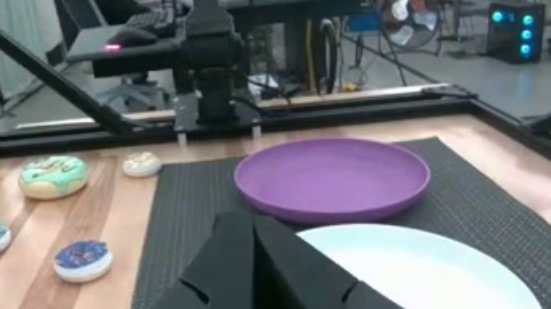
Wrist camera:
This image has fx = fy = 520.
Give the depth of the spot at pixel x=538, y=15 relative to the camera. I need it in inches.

147.6 inches

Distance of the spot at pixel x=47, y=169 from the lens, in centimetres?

59.2 centimetres

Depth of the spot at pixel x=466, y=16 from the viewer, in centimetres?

413.5 centimetres

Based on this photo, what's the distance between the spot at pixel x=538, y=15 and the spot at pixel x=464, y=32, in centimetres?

52.2 centimetres

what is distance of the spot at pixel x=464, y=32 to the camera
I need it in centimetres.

414.4 centimetres

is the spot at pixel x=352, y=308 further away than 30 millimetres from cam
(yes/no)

yes

